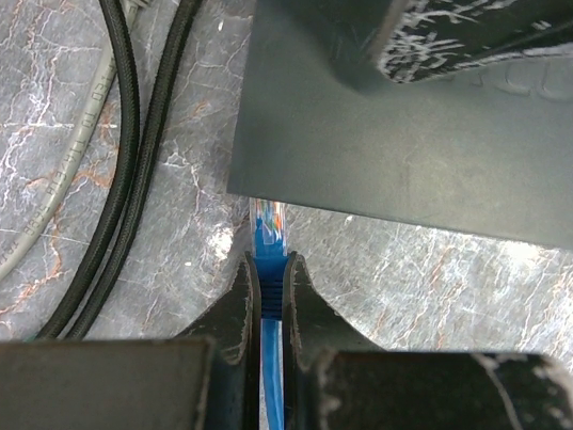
how far away is the plug seen at (269,222) from the camera in this shot around 0.135 meters
Determine whether the switch seen at (413,158) is positioned at a distance of less than 0.1 meters from the camera. Yes or no? no
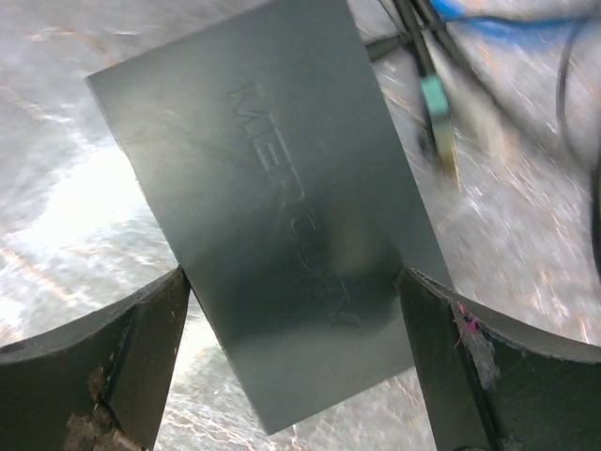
how far away is the switch seen at (283,208) from the camera in this shot around 0.142 meters
Determine whether the surface at (379,401) is positioned at a distance of less than 0.07 meters from the camera. Yes or no? no
